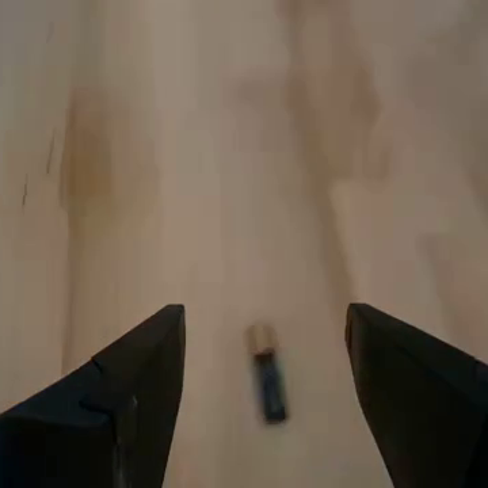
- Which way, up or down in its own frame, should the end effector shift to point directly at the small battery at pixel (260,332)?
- down
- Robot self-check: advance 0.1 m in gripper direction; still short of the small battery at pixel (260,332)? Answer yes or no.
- no
